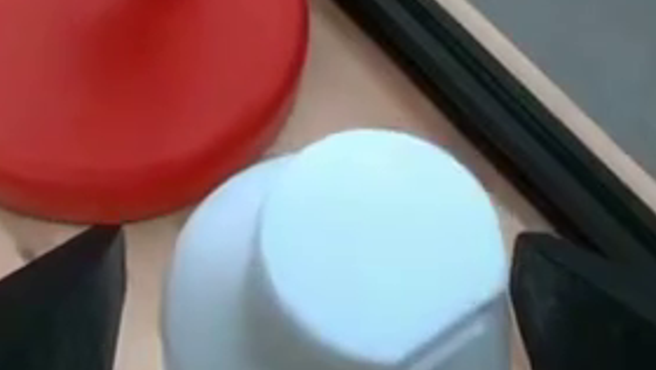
camera distance: the spot at pixel 251,305 less than the spot at pixel 15,29? (Y/N)
Y
Can you tell how far the spot at pixel 294,5 is from the camera?
From the viewpoint of this photo, the spot at pixel 294,5 is 260 mm away.
Work out how far the spot at pixel 577,158 is from the camera's viewpoint.
Along the camera's viewing axis, the spot at pixel 577,158 is 263 mm out.
How much distance separates the camera from the spot at pixel 540,55?
The spot at pixel 540,55 appears at a camera distance of 1401 mm.
If you measured straight from the spot at pixel 294,5 to the spot at pixel 540,55 with a ruler, what would you get?
Taking depth into account, the spot at pixel 294,5 and the spot at pixel 540,55 are 1218 mm apart.
Between the spot at pixel 183,204 and the spot at pixel 15,29, how far is it?
From the spot at pixel 15,29 to the spot at pixel 183,204 it is 80 mm.
Estimate depth: the spot at pixel 558,101.
In camera coordinates, the spot at pixel 558,101 has a depth of 291 mm.
